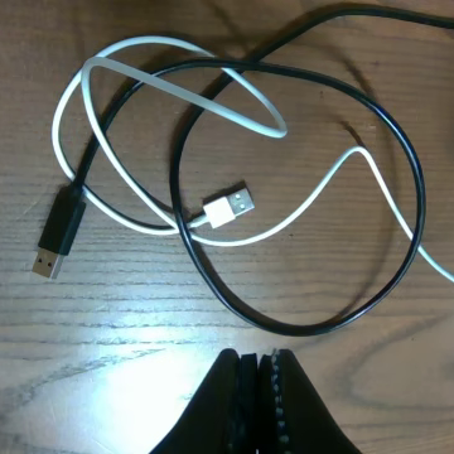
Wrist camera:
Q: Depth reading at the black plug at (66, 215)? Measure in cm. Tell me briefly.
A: Around 19.5 cm.
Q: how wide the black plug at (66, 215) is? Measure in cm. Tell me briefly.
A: Looks like 1.4 cm.
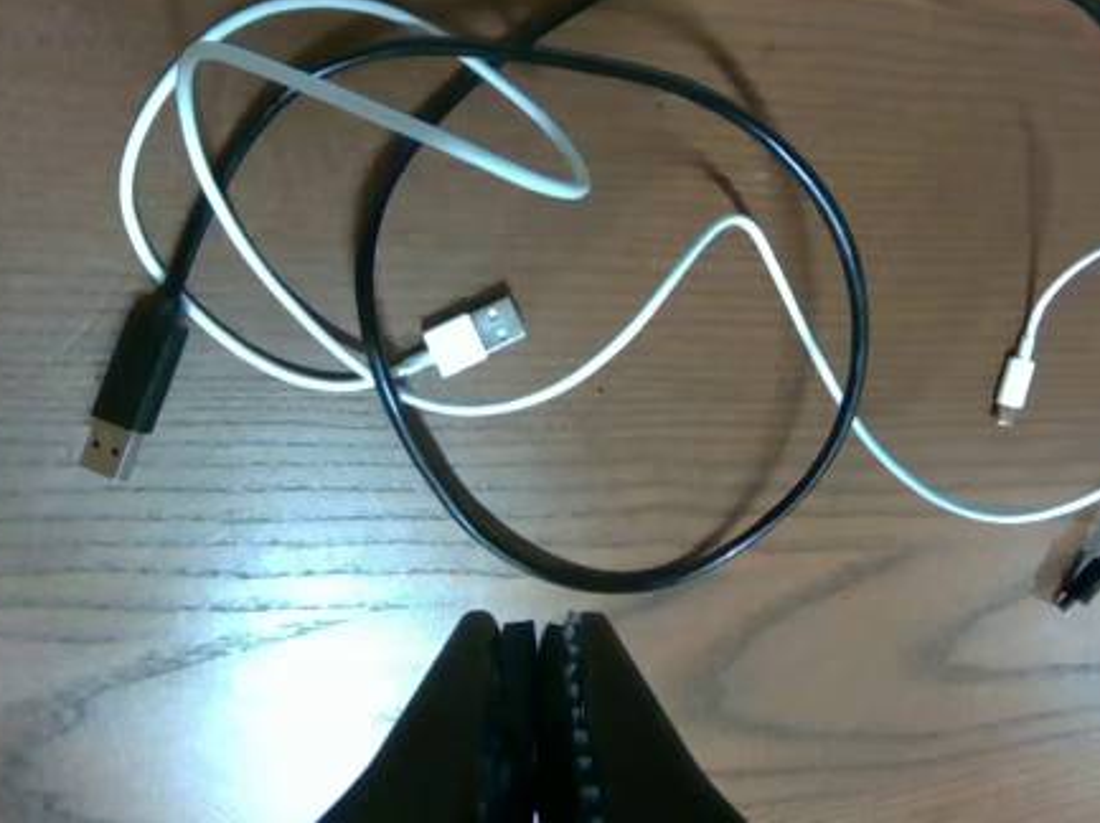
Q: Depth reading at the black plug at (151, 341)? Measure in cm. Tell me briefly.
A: Around 19.6 cm.
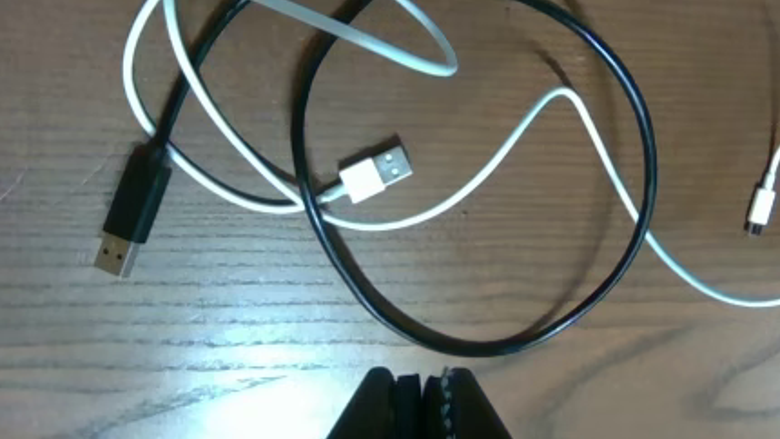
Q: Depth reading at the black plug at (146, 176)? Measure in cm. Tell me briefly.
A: Around 19.6 cm.
